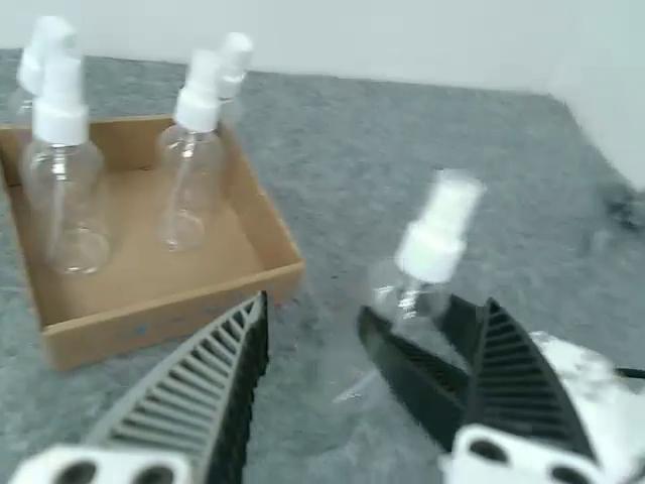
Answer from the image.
Q: How far from the surface at [526, 365] is the box located at [152, 304]? Measure in millimetres. Roughly is fine. Answer in a sentence.
A: It's about 207 mm.
Q: The surface at [258, 128] is further than the surface at [176, 330] by how much? Measure in millimetres. Roughly is fine. Tell me briefly.
A: 188 mm.
Q: Give an estimate of the distance between the surface at [176, 330] and the surface at [480, 94]. Measure in millimetres. Roughly is fine. Answer in a sentence.
A: That's roughly 593 mm.
Q: Depth to the surface at [526, 365], please. Measure in millimetres. Roughly is fine. Answer in a sentence.
A: That's 97 mm.
Q: how far away is the box located at [152, 304] from the camera in this shot
Measure in millimetres. Roughly is fine. Answer in a sentence.
A: I'd say 253 mm.
Q: For this image, determine the depth of the surface at [543, 38]. Measure in millimetres. Roughly is fine. Answer in a sentence.
A: That's 625 mm.
Q: What's the camera's distance to the surface at [480, 94]? Measure in millimetres. Roughly is fine. Answer in a sentence.
A: The surface at [480, 94] sits about 691 mm away.
